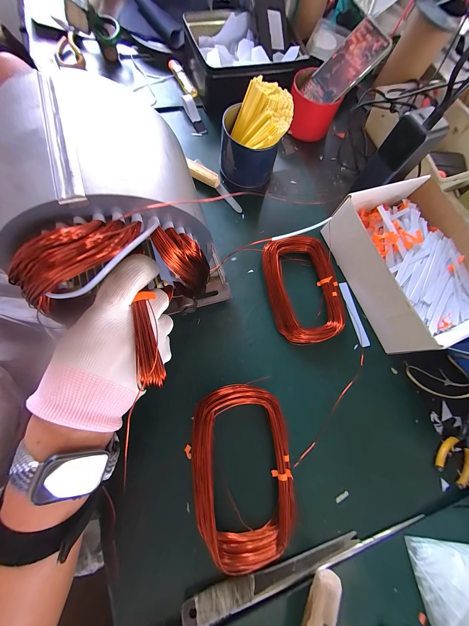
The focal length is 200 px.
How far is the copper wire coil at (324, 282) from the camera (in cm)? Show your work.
Endpoints: (288, 237), (315, 343)
True size ≈ 17.4 cm
Apparent size = √((315 - 288)² + (343 - 237)²) = 109 px
Depth = focal length · true size / apparent size = 200 · 17.4 / 109 = 31.9 cm
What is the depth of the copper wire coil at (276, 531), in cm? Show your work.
Endpoints: (230, 385), (251, 572)
True size ≈ 23.5 cm
Apparent size = √((251 - 230)² + (572 - 385)²) = 188 px
Depth = focal length · true size / apparent size = 200 · 23.5 / 188 = 25.0 cm
